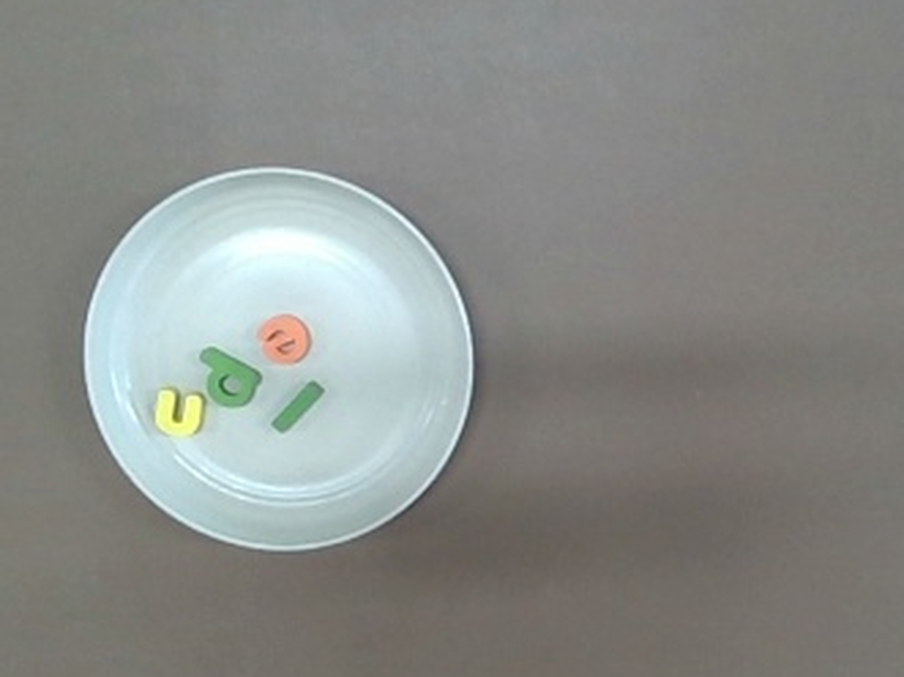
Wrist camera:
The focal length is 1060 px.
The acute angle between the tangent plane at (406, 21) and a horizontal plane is 0°.
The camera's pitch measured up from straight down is 8°.
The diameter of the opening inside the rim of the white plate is 0.186 m.
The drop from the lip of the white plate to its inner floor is 0.019 m.
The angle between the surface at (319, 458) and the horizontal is 3°.
